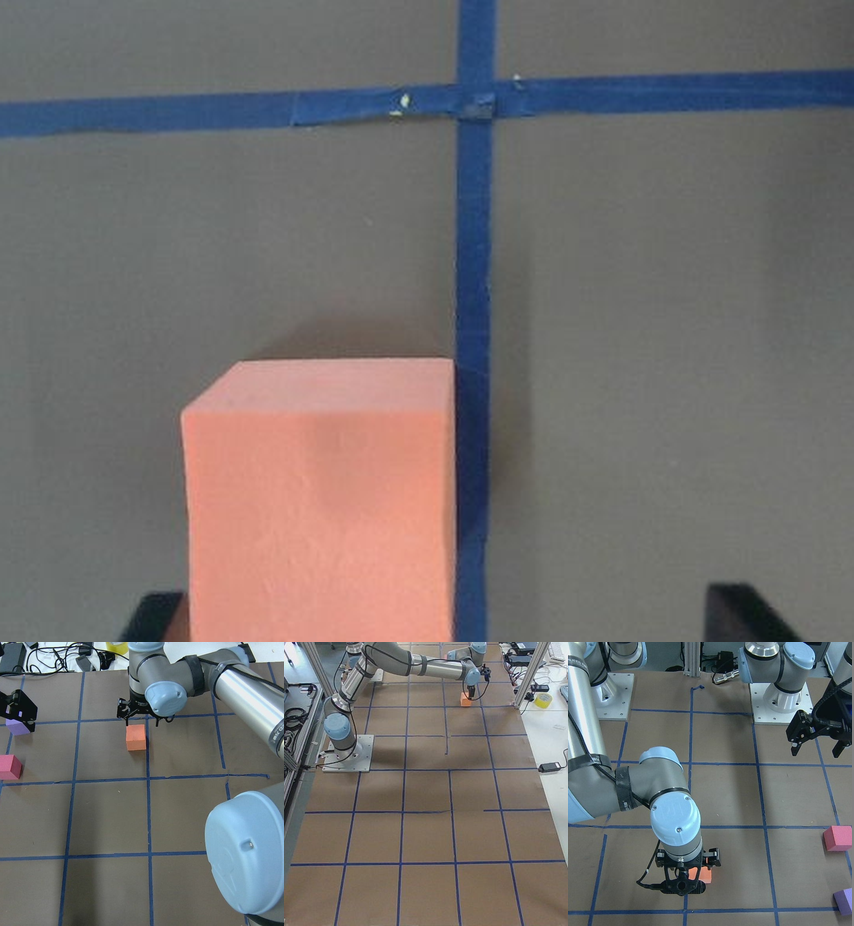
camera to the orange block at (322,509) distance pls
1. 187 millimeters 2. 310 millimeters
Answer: 1
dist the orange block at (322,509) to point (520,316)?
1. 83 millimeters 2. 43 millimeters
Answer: 1
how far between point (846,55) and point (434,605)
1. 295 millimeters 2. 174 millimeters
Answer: 2
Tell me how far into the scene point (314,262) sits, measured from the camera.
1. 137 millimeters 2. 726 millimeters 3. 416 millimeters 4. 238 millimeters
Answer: 4
